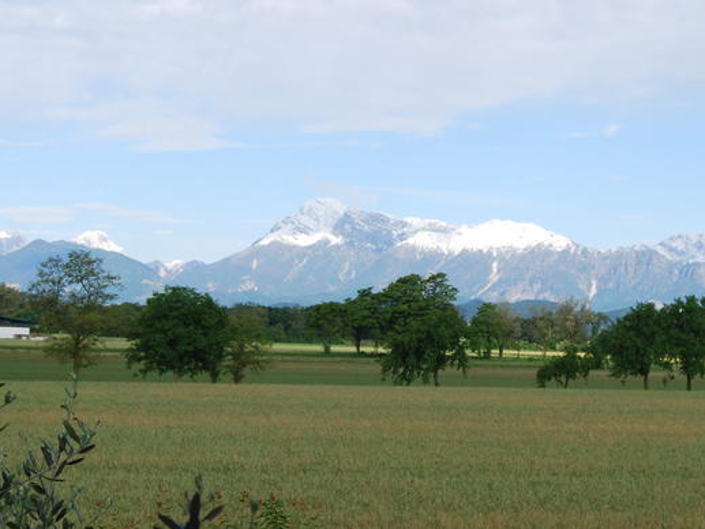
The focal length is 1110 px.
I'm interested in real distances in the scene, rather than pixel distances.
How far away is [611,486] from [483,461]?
6175 millimetres

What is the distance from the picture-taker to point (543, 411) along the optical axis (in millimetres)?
59556

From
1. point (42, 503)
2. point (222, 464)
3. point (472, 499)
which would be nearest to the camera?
point (42, 503)

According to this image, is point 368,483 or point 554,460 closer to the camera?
point 368,483

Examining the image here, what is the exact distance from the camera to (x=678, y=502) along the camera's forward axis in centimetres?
2571

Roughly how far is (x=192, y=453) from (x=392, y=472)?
7.14 m

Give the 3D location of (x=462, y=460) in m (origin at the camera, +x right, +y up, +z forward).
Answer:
(3.43, -6.08, 34.32)

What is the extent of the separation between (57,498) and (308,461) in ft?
98.2

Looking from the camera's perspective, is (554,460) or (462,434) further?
(462,434)

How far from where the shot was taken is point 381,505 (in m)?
24.4

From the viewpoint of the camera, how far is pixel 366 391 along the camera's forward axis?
256ft

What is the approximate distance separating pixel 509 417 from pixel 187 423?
1620 centimetres

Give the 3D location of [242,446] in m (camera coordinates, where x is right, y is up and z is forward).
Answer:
(-3.67, -6.08, 37.13)

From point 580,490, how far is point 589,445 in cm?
1293

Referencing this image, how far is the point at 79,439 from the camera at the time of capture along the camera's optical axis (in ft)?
11.6

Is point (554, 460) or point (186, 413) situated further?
point (186, 413)

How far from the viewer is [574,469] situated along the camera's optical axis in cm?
3224

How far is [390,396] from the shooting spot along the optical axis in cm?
7307

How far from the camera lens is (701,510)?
24346mm

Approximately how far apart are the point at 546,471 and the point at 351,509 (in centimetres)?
983

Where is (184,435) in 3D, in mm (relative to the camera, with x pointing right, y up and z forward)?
(-6118, -6271, 40844)

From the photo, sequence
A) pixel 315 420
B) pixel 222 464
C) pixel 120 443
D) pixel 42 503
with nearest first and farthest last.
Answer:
pixel 42 503, pixel 222 464, pixel 120 443, pixel 315 420

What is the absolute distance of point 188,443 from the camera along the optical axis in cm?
3786
